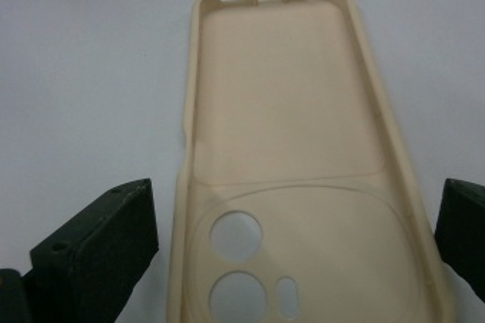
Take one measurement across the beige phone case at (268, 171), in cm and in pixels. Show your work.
Real size ≈ 8.0 cm
Endpoints: (179, 171), (411, 171)
Size in pixels = 411 - 179 = 232 px
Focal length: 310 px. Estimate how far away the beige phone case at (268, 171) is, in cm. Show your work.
Depth = focal length × real size / size in pixels = 310 × 8.0 / 232 = 10.7 cm
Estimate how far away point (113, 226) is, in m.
0.07
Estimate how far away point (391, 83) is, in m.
0.14
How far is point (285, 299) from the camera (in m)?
0.09
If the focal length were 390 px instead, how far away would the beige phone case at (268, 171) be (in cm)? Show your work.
Depth = focal length × real size / size in pixels = 390 × 8.0 / 232 = 13.4 cm
